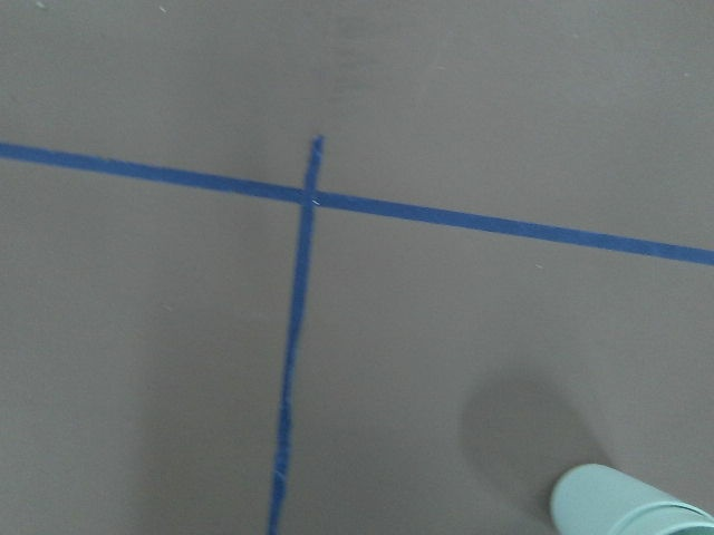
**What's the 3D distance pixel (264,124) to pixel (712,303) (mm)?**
roughly 315 mm

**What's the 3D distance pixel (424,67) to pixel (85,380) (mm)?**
roughly 292 mm

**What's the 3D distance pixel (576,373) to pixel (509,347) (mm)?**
roughly 48 mm

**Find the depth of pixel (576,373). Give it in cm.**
I'd say 34.0 cm.

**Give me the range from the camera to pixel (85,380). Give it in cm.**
Pixel (85,380) sits about 32.7 cm away.

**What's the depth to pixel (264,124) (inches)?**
12.8 in, roughly.

